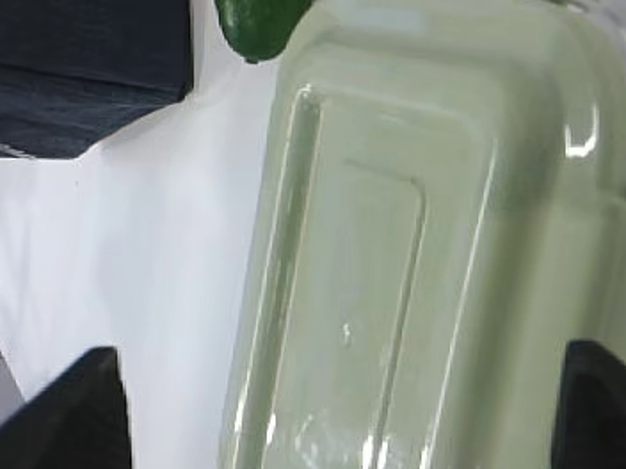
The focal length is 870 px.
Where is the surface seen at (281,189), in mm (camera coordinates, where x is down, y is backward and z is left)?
(-11, -206, 7)

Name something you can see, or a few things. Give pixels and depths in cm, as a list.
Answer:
- lunch box [429, 308]: 16.3 cm

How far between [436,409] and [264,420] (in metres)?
0.065

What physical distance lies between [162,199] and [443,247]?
10.52 inches

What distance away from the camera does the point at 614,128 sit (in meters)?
0.139

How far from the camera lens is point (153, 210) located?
417 millimetres

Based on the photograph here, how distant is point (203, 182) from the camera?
14.81 inches

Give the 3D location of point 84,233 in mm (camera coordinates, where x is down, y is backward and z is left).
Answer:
(-1, -492, 127)

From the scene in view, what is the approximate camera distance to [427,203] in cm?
16.5

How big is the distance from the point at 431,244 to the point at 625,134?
4.1cm

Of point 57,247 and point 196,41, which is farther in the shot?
point 57,247

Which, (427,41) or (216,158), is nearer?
(427,41)

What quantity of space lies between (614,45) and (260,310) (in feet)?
0.348

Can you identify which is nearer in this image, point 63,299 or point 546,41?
point 546,41

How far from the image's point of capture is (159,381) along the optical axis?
1.338 feet

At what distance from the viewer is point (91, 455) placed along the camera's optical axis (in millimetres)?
105

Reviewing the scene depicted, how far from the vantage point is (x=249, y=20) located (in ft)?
0.964

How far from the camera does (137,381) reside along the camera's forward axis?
1.400 feet
